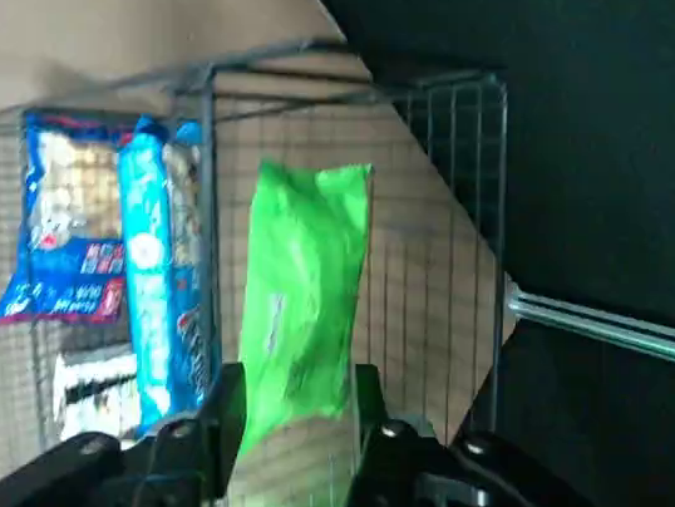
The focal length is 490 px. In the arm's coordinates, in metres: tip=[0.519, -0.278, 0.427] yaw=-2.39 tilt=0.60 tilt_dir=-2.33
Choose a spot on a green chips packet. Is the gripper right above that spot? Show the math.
Green chips packet: pixel (304, 296)
Spot straight below the gripper: (239, 342)
Gap right in the picture ≈ 0.019 m
Gap up in the picture ≈ 0.020 m
Picture right, in the arm's axes = (cos(yaw), sin(yaw)) = (cos(-2.39), sin(-2.39)) = (-0.731, -0.683)
Picture up, in the arm's axes = (-sin(yaw), cos(yaw)) = (0.683, -0.731)
Move = gap right × picture right + gap up × picture up = 0.019 × (-0.731, -0.683) + 0.020 × (0.683, -0.731) = (0.000, -0.028) m
New position = tip + move = (0.519, -0.278) + (0.000, -0.028) = (0.519, -0.306) m
Length of the move = √(0.000² + (-0.028)²) = 0.028 m
Lined up (within 0.02 m)? 0.028 ≥ 0.02, so no
